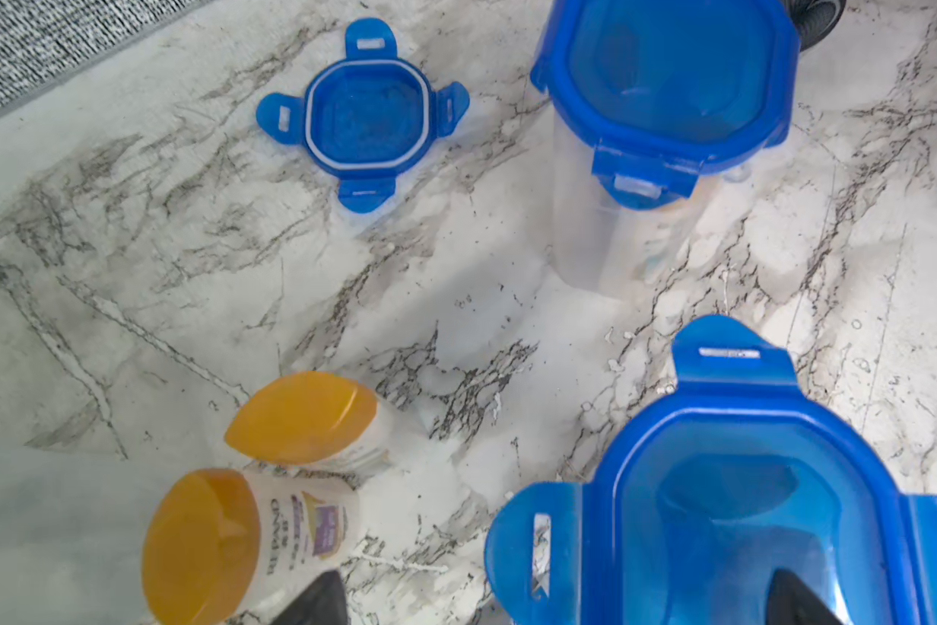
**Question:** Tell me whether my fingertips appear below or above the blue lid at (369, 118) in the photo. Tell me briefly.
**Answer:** In the photo, the fingertips are below the blue lid at (369, 118).

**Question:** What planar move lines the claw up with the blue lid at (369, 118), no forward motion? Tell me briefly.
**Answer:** 0.11m left and 0.04m up in the gripper's frame.

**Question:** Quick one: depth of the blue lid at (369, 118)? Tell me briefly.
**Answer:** The camera is 0.31m from the blue lid at (369, 118).

